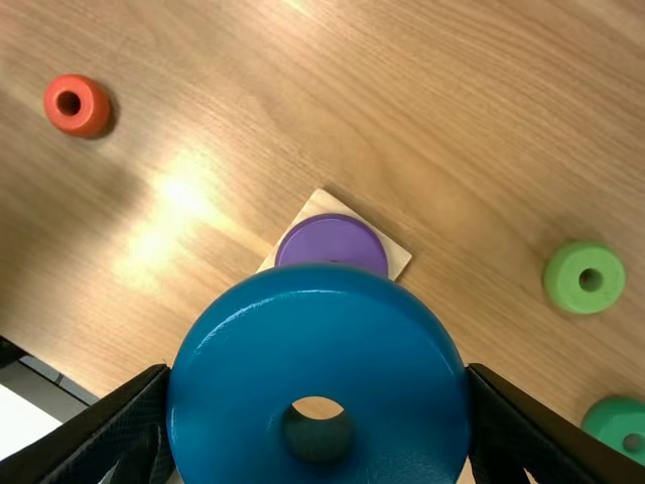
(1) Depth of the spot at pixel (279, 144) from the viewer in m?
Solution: 0.292 metres
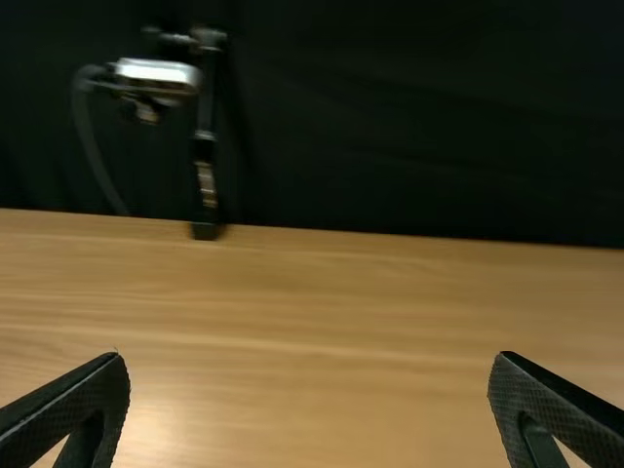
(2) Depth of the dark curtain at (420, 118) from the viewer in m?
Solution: 0.604 metres
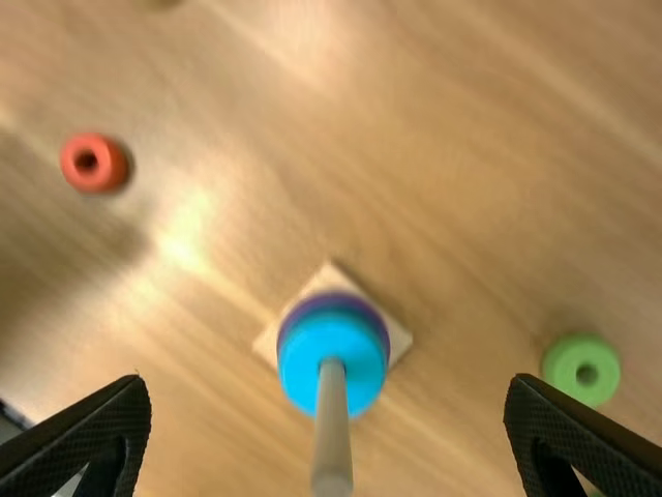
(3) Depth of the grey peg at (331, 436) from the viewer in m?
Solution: 0.147 metres
